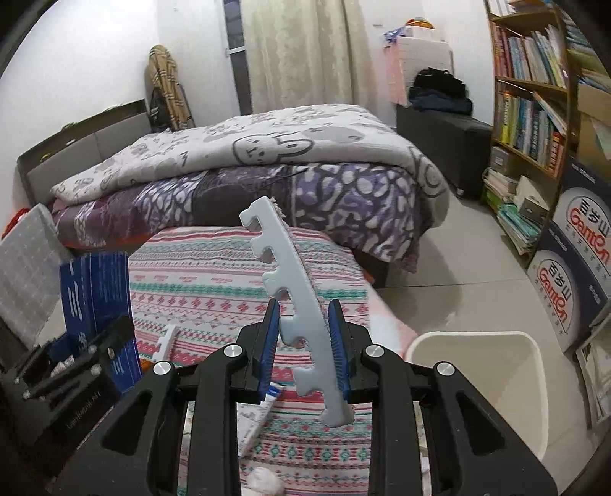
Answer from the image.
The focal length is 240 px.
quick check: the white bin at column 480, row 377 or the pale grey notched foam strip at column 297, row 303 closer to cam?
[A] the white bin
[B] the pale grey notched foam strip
[B] the pale grey notched foam strip
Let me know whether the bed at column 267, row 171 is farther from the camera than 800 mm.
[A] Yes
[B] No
[B] No
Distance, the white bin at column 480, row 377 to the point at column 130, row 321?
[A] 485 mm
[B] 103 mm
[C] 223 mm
[A] 485 mm
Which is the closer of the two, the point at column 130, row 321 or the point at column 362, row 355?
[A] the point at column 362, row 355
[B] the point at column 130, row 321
[A] the point at column 362, row 355
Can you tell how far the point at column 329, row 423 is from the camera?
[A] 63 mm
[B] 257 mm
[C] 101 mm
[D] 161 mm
[C] 101 mm
